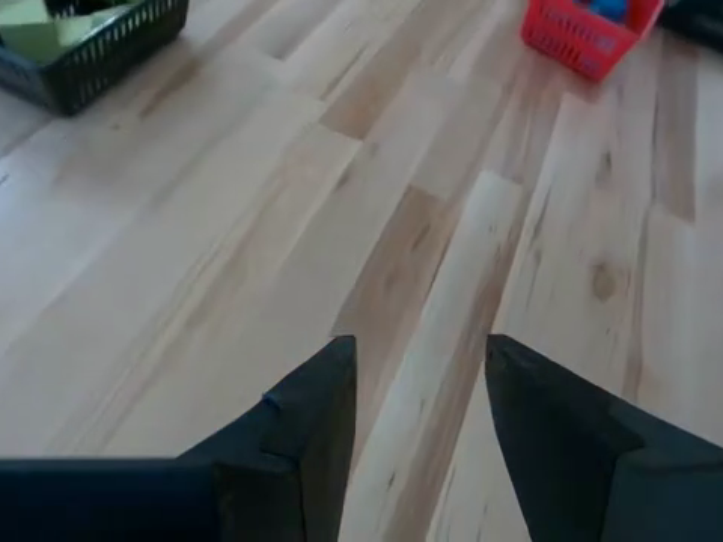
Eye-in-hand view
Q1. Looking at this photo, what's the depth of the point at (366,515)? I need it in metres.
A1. That's 0.233 metres.

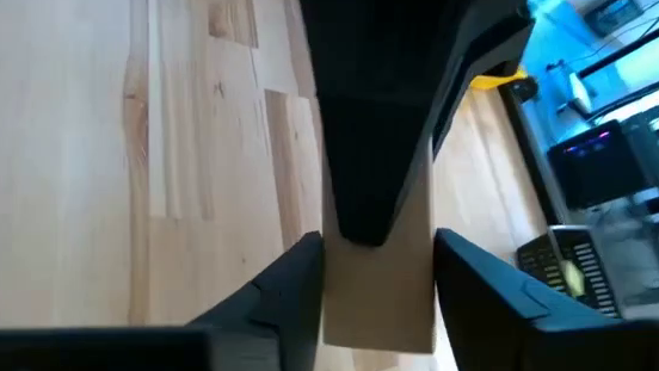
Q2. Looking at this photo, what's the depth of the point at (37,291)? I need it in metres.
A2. That's 0.194 metres.

